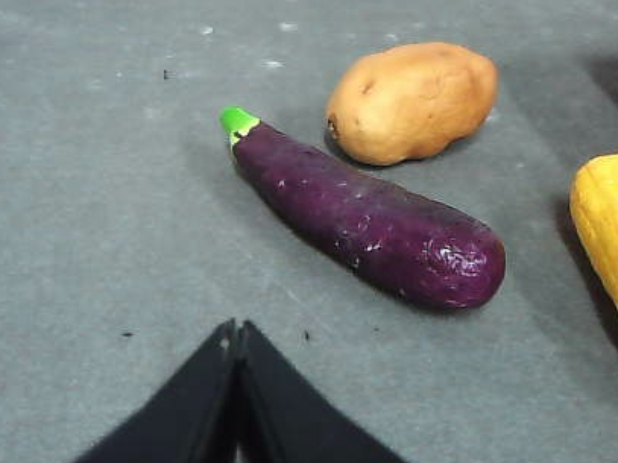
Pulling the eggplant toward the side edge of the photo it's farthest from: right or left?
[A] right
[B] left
B
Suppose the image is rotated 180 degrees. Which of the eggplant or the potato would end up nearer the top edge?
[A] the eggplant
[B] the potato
A
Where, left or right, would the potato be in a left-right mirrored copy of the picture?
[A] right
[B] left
B
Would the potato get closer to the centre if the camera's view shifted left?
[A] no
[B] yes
A
